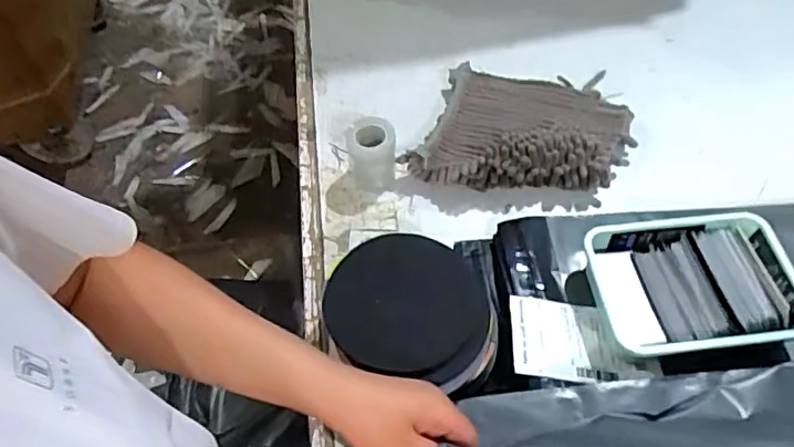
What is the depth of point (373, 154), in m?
0.639
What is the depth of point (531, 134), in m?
0.676
